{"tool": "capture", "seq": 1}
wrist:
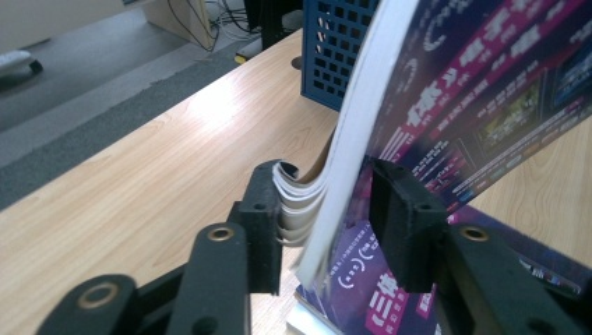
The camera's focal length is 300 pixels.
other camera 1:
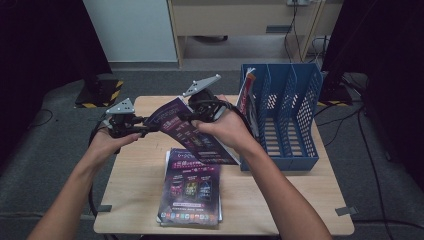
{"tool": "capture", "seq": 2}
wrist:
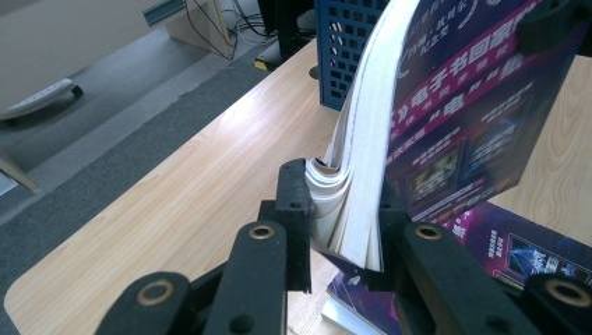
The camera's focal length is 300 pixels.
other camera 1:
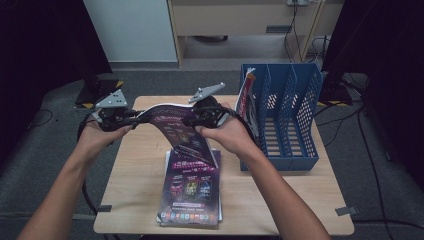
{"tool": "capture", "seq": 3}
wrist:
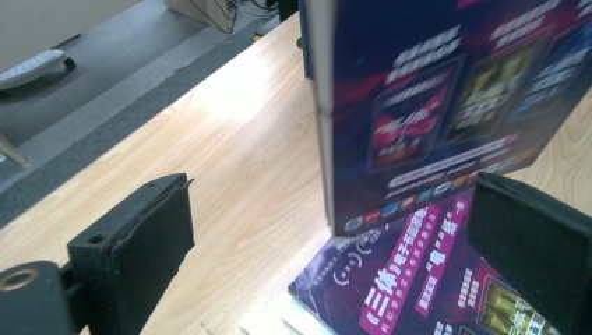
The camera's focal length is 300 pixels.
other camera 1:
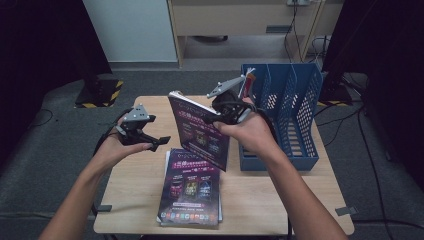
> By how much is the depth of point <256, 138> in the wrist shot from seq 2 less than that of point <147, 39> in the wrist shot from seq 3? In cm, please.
123.6 cm
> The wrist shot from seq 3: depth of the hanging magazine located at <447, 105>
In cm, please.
15.5 cm
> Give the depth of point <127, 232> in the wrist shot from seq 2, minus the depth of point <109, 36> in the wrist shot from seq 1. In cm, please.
-137.6 cm
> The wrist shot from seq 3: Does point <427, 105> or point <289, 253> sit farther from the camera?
Point <289, 253>
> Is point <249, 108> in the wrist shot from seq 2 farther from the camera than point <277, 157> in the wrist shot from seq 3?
Yes
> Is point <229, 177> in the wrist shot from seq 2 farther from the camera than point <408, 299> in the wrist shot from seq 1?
Yes
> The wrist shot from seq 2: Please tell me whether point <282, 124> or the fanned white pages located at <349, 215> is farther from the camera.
Point <282, 124>
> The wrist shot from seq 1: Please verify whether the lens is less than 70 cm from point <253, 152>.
Yes
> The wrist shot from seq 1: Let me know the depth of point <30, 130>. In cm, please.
124.9 cm
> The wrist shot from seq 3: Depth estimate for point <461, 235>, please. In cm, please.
26.4 cm
